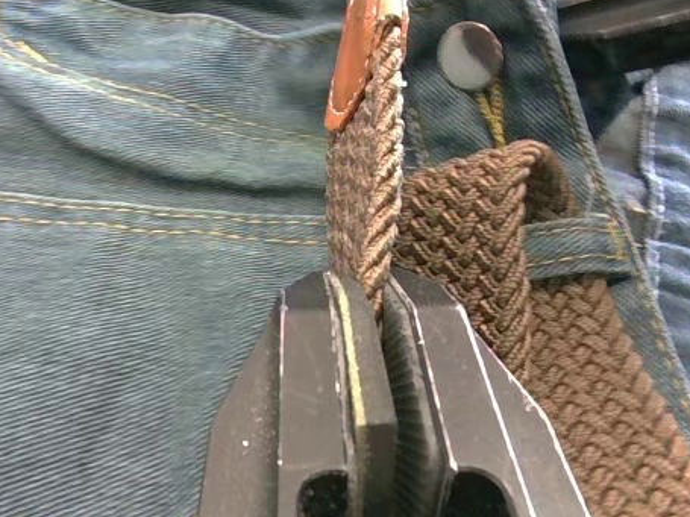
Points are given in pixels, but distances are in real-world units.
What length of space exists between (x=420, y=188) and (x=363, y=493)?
0.195 ft

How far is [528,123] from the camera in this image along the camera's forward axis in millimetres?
138

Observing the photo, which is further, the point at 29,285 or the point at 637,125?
the point at 637,125

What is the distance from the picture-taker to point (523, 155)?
0.390ft

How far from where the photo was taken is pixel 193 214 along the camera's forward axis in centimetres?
13.4

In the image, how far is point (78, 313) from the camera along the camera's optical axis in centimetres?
11.1

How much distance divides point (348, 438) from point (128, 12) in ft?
0.500

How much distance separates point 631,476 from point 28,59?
0.162m

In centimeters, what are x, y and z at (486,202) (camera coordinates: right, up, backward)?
(2.5, 1.0, -10.7)

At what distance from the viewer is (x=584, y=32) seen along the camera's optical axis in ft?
0.453

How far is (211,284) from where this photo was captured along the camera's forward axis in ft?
0.404

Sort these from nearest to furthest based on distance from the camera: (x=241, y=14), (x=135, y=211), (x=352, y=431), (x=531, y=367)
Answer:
(x=352, y=431) → (x=531, y=367) → (x=135, y=211) → (x=241, y=14)

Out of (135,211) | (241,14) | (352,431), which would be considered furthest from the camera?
(241,14)

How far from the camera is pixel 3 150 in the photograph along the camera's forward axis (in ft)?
0.439

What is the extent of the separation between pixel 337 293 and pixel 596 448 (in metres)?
0.049

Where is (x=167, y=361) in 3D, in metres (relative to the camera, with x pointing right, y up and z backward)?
(-0.033, -0.019, -0.109)

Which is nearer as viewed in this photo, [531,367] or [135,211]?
[531,367]

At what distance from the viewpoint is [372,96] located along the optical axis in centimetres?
8.8

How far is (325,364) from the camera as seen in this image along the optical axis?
0.217ft

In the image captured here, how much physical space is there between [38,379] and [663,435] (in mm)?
104

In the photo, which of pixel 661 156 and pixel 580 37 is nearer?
pixel 580 37

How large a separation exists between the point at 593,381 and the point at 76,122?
0.125 meters

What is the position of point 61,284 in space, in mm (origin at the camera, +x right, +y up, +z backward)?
(-57, -5, -116)
